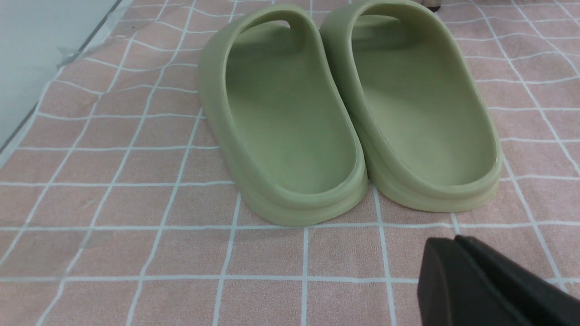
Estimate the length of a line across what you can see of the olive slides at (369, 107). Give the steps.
Real size ≈ 20.1 cm
Edges: (209, 123), (479, 97)
Size in the image = sqrt((479 - 209)^2 + (123 - 97)^2) = 271 px
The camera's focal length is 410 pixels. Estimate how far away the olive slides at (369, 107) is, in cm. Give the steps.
Distance from the camera = focal length * real size / size in the image = 410 * 20.1 / 271 = 30.4 cm
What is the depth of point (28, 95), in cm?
43.6
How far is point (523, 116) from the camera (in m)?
0.33
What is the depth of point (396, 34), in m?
0.36
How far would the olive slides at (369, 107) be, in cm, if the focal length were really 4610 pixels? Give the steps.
Distance from the camera = focal length * real size / size in the image = 4610 * 20.1 / 271 = 341.9 cm
